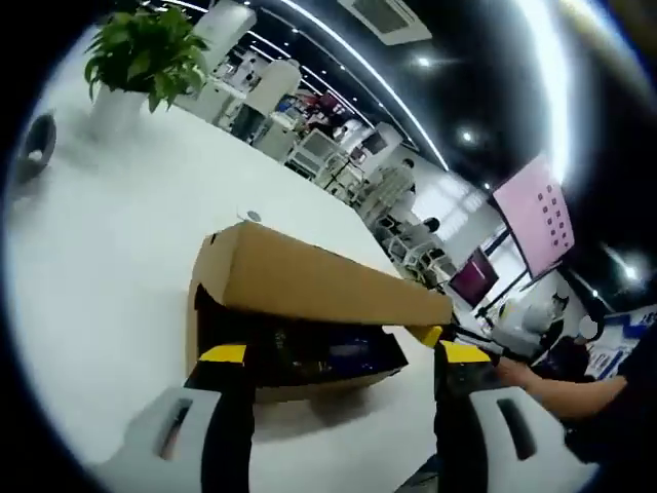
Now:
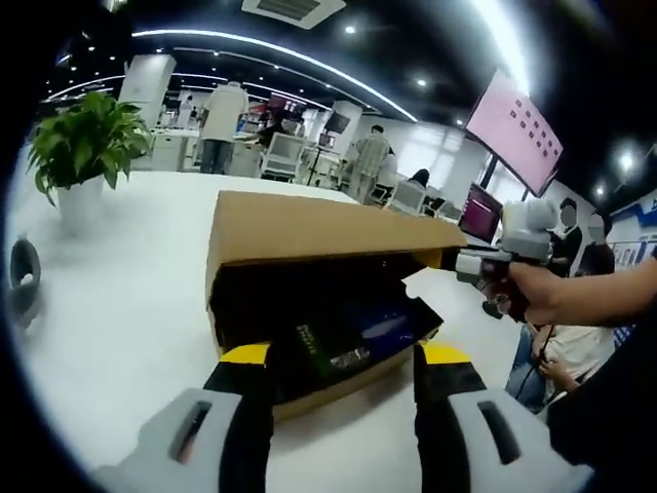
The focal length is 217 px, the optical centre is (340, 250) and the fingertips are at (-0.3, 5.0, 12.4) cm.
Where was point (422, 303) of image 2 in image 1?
[394, 340]
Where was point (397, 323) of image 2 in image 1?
[365, 350]
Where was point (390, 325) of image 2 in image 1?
[357, 349]
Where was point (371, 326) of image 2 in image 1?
[340, 344]
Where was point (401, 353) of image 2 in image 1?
[360, 380]
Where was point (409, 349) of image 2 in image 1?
[368, 379]
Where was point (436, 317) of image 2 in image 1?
[403, 358]
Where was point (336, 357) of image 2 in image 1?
[299, 362]
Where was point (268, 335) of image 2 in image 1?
[245, 331]
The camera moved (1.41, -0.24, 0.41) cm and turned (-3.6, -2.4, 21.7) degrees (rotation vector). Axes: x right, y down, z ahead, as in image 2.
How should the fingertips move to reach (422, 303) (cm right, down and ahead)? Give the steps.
Match in image 1: (394, 340)
Lens distortion: small
With the camera's turn undone = (394, 340) rotated by (3.6, 2.4, -21.7) degrees = (429, 298)
Disparity in x = 429 − 422 = 7 px, too small to triangulate
Depth ≈ 32.0 cm
Right of the camera ≈ 12.9 cm
Down from the camera ≈ 8.4 cm
Offset = (right, down, depth) − fingertips = (12.9, 8.4, 32.0) − (-0.3, 5.0, 12.4) = (13.2, 3.4, 19.6) cm
If I closed now, would that point be between the fingertips? no
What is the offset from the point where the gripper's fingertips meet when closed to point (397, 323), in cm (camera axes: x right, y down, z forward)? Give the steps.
Match in image 1: (365, 350)
Lens distortion: small
With the camera's turn undone = (365, 350) rotated by (3.6, 2.4, -21.7) degrees = (406, 317)
Disparity in x = 406 − 397 = 9 px, too small to triangulate
Depth ≈ 30.4 cm
Right of the camera ≈ 8.5 cm
Down from the camera ≈ 10.8 cm
Offset = (right, down, depth) − fingertips = (8.5, 10.8, 30.4) − (-0.3, 5.0, 12.4) = (8.8, 5.8, 18.0) cm
If I closed now, would that point be between the fingertips? no
